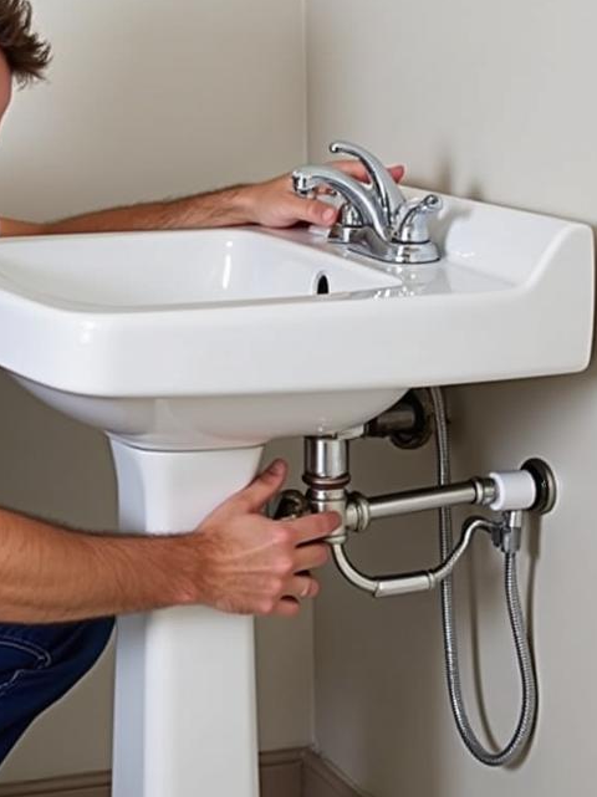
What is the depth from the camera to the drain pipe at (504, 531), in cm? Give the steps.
Edges: (305, 438), (536, 728)
True size parallel to the image plane ≈ 35.6 cm
Apparent size = √((536 - 305)² + (728 - 438)²) = 371 px
Focal length ≈ 1850 px
Distance = focal length × true size / apparent size = 1850 × 35.6 / 371 = 177.5 cm
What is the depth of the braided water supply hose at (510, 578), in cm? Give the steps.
Edges: (441, 389), (482, 765)
True size parallel to the image plane ≈ 37.9 cm
Apparent size = √((482 - 441)² + (765 - 389)²) = 378 px
Distance = focal length × true size / apparent size = 1850 × 37.9 / 378 = 185.5 cm
